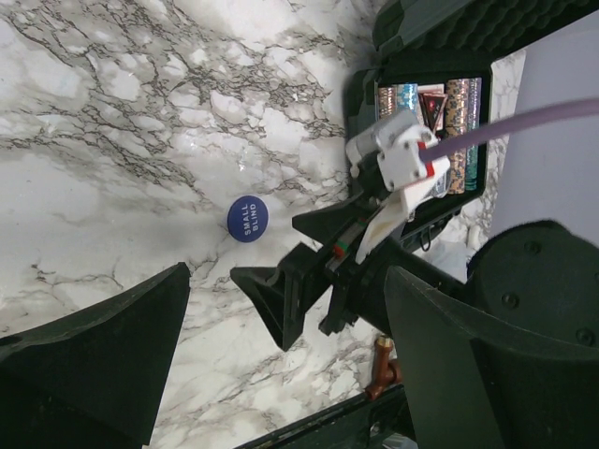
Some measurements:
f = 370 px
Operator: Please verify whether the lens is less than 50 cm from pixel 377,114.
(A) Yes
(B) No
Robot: A
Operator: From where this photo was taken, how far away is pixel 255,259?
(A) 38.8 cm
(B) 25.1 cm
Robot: A
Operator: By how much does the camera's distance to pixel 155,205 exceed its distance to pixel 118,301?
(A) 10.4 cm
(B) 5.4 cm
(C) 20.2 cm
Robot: C
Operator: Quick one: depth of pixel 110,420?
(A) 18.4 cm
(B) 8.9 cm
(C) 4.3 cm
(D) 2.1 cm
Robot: B
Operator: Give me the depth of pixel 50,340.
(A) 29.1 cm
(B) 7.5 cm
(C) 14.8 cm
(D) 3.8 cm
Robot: B
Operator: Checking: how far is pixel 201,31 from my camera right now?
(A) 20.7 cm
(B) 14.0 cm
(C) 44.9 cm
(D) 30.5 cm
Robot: D
